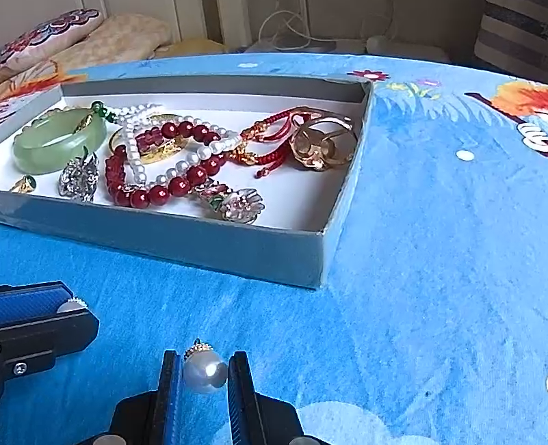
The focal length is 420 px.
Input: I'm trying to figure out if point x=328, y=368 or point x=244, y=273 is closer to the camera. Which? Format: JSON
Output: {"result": "point x=328, y=368"}
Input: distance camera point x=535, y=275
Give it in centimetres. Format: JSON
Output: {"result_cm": 17.9}
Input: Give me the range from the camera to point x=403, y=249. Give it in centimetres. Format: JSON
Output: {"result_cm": 19.8}
